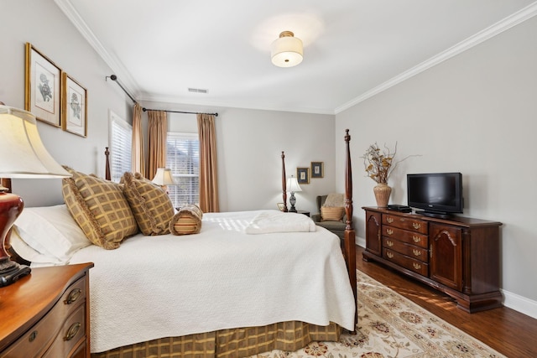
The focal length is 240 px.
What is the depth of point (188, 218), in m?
1.855
